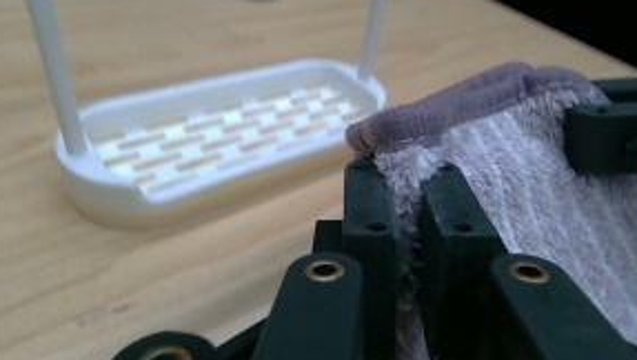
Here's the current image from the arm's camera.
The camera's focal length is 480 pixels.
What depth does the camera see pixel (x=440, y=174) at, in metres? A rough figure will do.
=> That's 0.10 m.
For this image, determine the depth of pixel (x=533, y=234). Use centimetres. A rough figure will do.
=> Roughly 13 cm.
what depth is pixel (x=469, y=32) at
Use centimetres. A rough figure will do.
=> It's 44 cm away.
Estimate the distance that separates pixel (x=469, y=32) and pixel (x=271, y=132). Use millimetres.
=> It comes to 270 mm.
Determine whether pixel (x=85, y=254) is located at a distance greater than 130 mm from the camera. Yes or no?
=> yes
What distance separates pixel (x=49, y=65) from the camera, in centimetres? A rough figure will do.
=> 17 cm, roughly.
